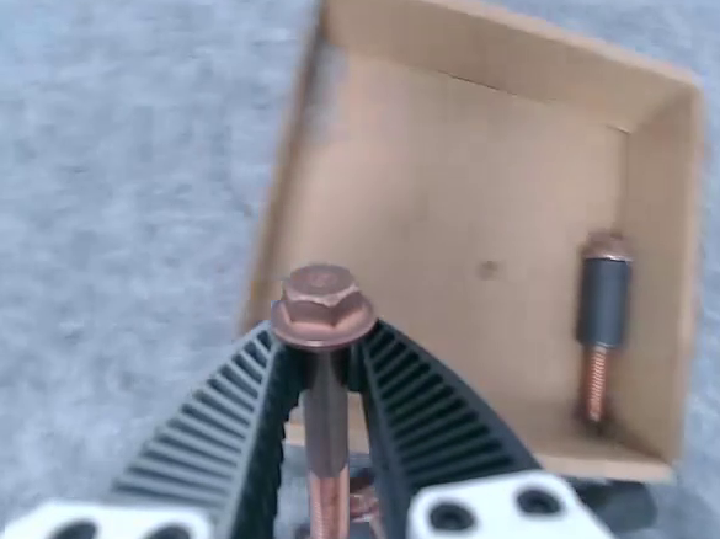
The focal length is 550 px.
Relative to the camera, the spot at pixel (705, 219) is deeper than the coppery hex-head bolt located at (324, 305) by 13.0 cm.
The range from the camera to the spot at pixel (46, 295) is 18.2 cm.
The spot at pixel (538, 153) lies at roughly 22.0 cm from the camera.
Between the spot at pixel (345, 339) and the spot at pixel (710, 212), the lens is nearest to the spot at pixel (345, 339).
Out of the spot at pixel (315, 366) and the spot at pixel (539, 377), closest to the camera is the spot at pixel (315, 366).
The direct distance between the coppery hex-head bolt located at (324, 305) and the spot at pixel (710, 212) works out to 20.6 cm.
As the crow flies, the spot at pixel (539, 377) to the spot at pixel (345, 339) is 13.1 cm.
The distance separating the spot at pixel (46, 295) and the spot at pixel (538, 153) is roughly 18.5 cm.
